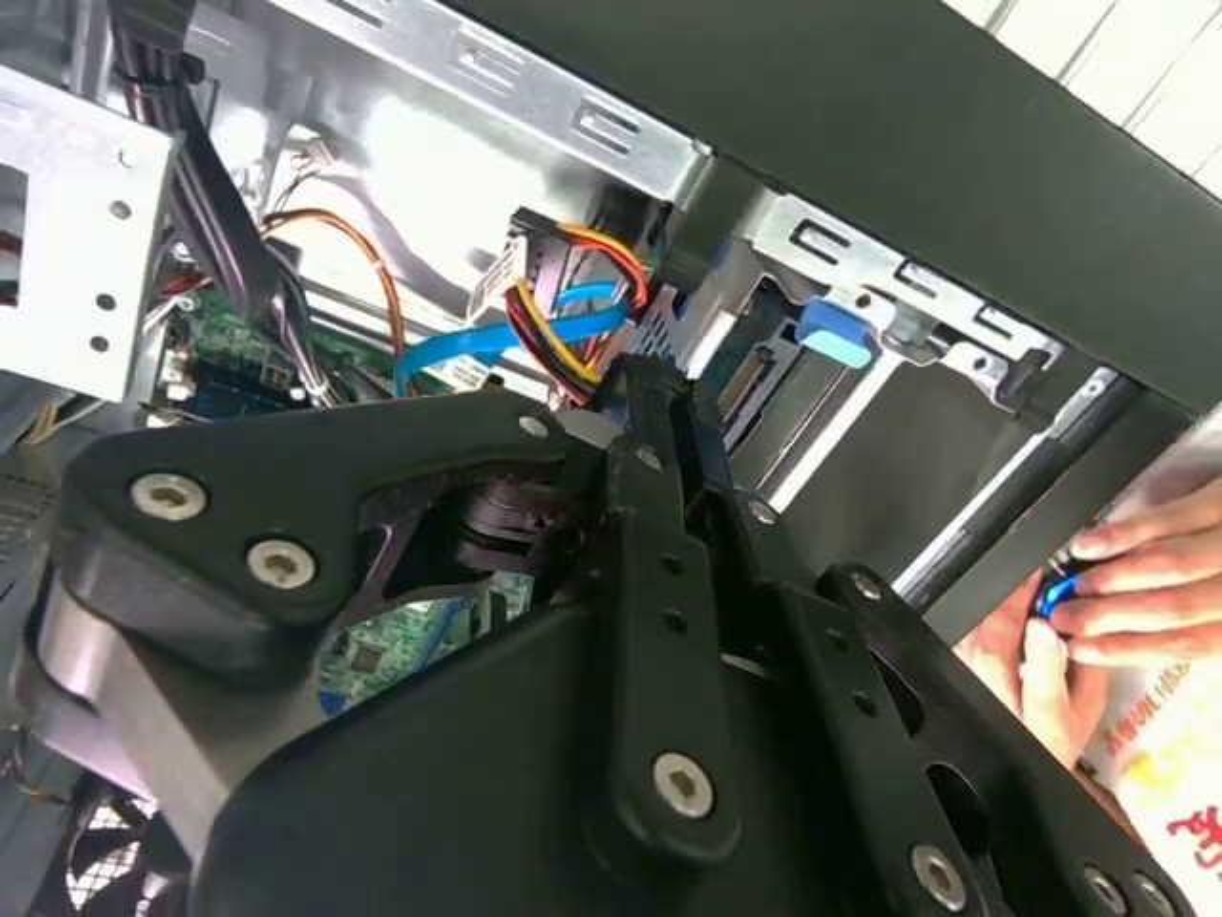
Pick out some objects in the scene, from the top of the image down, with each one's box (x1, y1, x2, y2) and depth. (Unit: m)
1. black cable bundle: [111, 0, 338, 407], 0.169 m
2. green circuit board: [185, 290, 393, 388], 0.306 m
3. green circuit board: [319, 573, 531, 707], 0.423 m
4. black computer fan: [31, 774, 191, 917], 0.330 m

